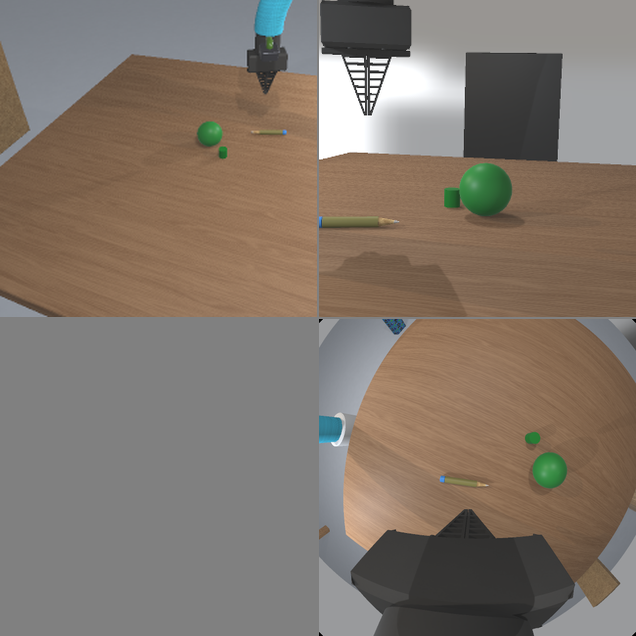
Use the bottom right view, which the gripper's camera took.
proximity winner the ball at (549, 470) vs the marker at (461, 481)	the ball
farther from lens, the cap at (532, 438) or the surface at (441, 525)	the surface at (441, 525)
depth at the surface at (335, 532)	130.2 centimetres
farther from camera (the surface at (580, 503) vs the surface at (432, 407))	the surface at (580, 503)
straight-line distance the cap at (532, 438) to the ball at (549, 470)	6.6 centimetres
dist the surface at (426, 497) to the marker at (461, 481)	8.4 centimetres
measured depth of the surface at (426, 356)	20.1 centimetres
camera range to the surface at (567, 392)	22.5 centimetres
